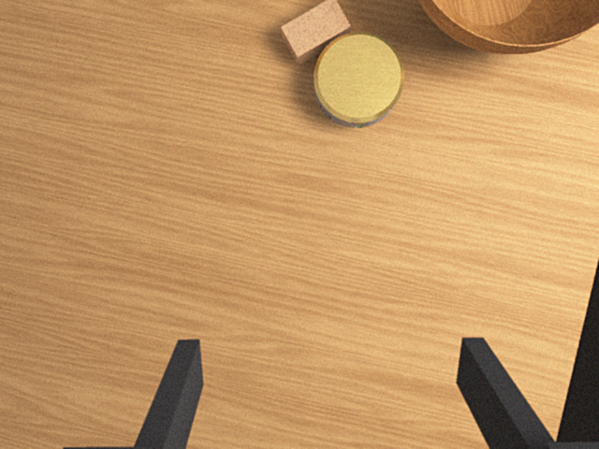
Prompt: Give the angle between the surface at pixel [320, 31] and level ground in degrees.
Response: 0

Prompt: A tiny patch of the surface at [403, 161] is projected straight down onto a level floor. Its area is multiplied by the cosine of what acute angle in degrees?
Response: 0

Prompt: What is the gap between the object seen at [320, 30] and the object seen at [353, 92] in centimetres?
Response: 0.5

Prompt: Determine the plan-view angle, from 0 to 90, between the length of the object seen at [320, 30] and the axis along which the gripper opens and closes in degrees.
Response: 29

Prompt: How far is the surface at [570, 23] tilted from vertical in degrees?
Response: 31

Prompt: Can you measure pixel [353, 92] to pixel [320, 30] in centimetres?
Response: 6.9

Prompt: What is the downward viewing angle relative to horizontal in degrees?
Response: 87

